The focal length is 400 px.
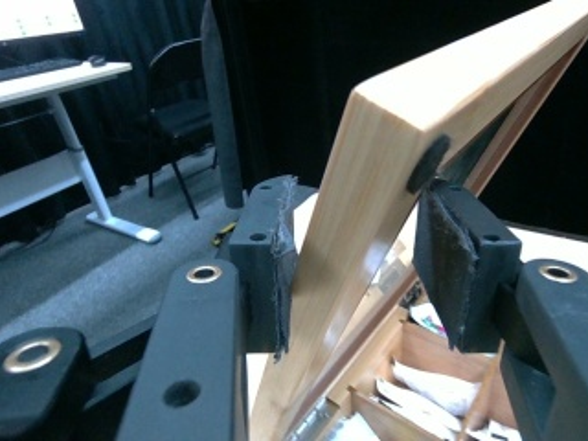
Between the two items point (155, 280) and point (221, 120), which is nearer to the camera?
point (221, 120)

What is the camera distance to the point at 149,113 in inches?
71.28

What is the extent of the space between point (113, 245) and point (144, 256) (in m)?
0.22

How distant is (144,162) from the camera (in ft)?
8.01

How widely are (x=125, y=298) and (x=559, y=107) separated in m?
1.52

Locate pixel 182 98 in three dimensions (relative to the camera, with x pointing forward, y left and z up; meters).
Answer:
(2.452, 0.659, 0.732)

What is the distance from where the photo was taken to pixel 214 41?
1.28m

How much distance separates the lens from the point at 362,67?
1.22 m

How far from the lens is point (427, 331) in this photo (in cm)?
28.3

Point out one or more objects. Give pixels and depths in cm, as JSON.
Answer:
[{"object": "desk", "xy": [22, 83], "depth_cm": 145.6}]

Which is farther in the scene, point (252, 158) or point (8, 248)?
point (8, 248)

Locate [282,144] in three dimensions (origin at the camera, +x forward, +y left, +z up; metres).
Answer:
(1.551, 0.042, 0.294)

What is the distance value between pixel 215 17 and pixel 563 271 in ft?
4.49

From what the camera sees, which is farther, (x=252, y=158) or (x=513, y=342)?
(x=252, y=158)

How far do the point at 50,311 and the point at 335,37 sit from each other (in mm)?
1387

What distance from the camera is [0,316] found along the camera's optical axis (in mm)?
1548

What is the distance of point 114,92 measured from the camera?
2.18 meters

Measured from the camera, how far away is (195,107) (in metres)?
2.03
